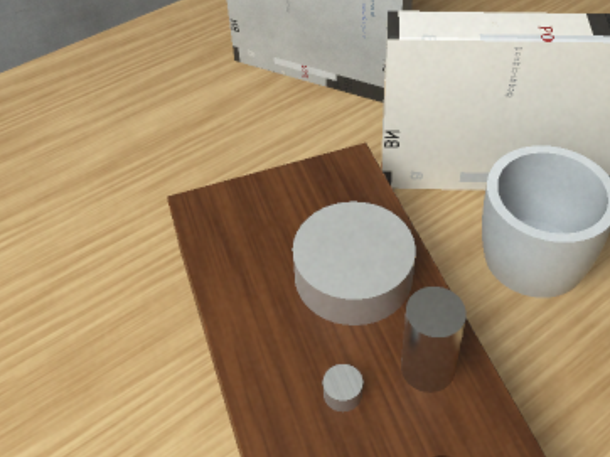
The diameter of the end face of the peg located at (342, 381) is 0.5 inches.
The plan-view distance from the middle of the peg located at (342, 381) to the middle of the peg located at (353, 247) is 1.8 inches.
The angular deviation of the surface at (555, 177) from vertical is 2 degrees.
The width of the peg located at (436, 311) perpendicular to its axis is 0.7 inches.
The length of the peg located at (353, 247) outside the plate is 0.6 inches.
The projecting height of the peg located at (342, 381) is 0.3 inches.
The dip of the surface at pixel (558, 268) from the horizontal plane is 86 degrees.
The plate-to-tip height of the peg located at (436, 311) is 1.3 inches.
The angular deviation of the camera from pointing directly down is 39 degrees.
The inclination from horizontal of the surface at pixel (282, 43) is 90 degrees.
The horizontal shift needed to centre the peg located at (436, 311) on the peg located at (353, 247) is 1.7 inches.
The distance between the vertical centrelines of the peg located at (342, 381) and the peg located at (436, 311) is 1.1 inches.
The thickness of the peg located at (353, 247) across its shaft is 1.7 inches.
